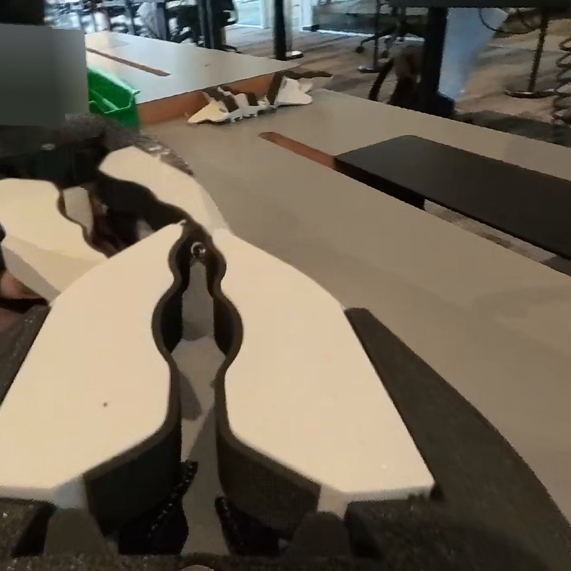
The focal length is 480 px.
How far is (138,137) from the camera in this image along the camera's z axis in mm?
221

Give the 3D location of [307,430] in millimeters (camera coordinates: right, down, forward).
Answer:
(2, 21, 73)

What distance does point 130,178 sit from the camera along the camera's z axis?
0.618 feet

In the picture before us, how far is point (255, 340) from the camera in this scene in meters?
0.087

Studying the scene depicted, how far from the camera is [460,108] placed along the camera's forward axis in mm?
2834

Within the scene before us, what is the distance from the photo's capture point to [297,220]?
1.243ft

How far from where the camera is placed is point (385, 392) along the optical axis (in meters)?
0.081

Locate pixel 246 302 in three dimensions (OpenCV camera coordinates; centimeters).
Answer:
(-0.9, 0.3, 9.7)

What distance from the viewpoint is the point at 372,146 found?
1.646 feet

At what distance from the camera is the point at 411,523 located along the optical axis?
64mm

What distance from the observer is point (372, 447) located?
0.072 m
